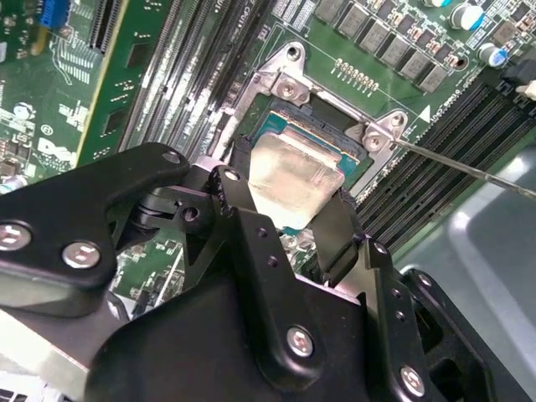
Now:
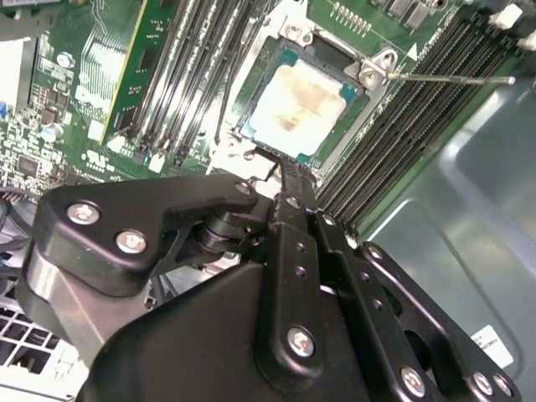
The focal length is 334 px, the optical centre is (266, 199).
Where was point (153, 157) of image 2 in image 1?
hidden
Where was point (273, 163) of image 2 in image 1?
hidden
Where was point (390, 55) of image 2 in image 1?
[399, 117]
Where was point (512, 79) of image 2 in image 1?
out of view
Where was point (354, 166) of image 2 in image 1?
hidden
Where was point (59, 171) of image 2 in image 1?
hidden
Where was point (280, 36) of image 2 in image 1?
[271, 94]
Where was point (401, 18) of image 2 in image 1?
[414, 79]
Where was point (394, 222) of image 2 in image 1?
hidden
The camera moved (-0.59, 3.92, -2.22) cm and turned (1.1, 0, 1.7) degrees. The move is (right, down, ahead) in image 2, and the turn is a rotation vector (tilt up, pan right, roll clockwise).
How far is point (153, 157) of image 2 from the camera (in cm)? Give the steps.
Match in image 1: hidden, so can't triangulate
Estimated depth ~ 19.0 cm
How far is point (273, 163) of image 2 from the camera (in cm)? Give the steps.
Match in image 1: hidden, so can't triangulate
Estimated depth ~ 20.2 cm
